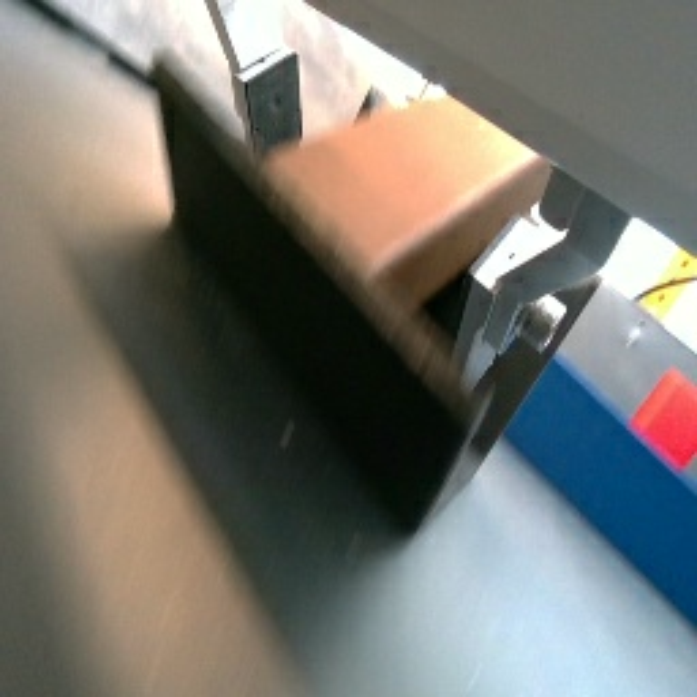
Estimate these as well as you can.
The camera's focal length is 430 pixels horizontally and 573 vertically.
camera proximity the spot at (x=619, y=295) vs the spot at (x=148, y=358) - the spot at (x=148, y=358)
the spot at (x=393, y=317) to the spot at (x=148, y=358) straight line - 5.4 centimeters
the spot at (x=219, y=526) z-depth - 7.4 centimeters
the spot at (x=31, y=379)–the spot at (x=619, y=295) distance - 61.1 centimeters
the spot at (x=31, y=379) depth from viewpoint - 7.0 centimeters
